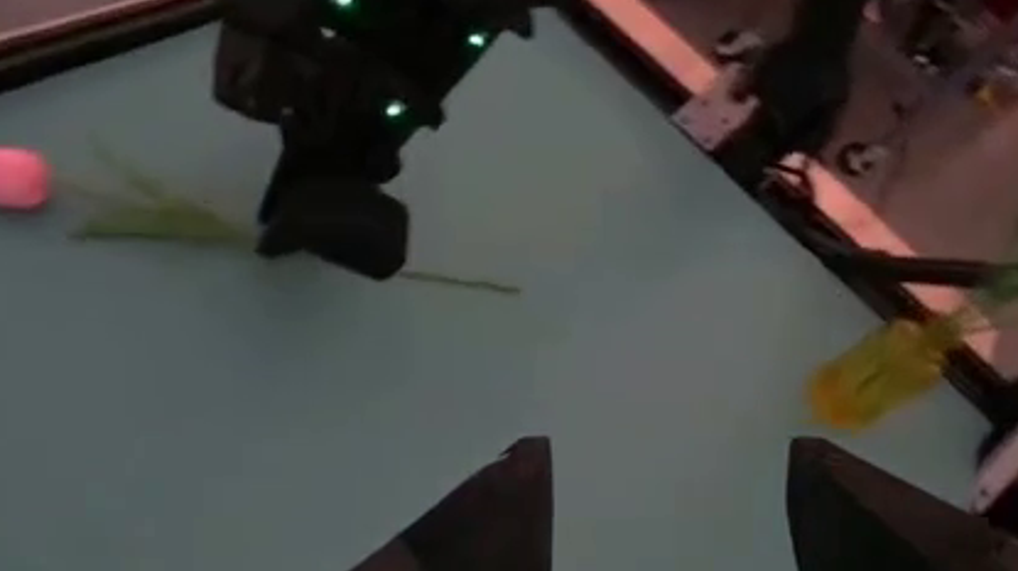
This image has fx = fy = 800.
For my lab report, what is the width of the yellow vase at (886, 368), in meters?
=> Approx. 0.061 m.
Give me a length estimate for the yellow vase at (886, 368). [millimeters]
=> Approx. 138 mm.
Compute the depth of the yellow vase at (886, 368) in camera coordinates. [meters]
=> Approx. 0.661 m.
